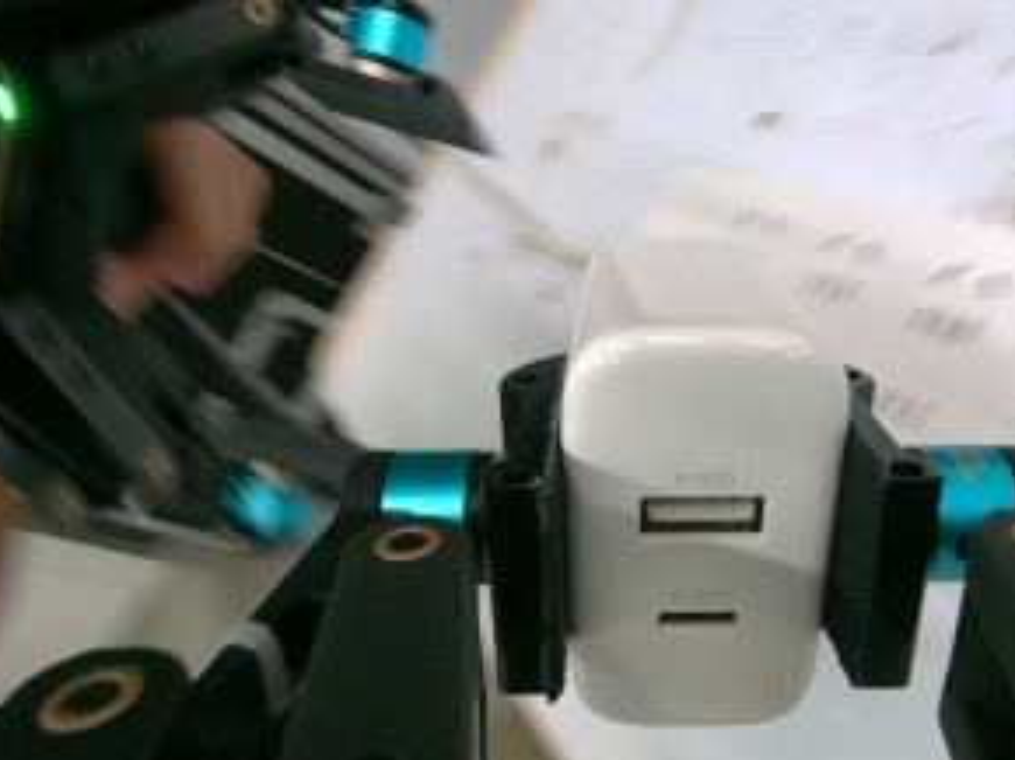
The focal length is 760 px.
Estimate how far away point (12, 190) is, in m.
0.153
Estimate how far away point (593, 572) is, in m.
0.092
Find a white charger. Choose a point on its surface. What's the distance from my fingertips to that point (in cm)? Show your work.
Where the fingertips would meet: at (664, 464), depth ≈ 11.2 cm
White charger: at (705, 390), depth ≈ 8.4 cm
Ahead = object depth - fingertip depth = 8.4 - 11.2 = -2.8 cm
Right of the fingertips ≈ 0.2 cm
Down from the fingertips ≈ -1.0 cm
Distance = √(ahead² + right² + down²) = √((-2.8)² + 0.2² + (-1.0)²) = 3.0 cm
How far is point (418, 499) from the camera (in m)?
0.087
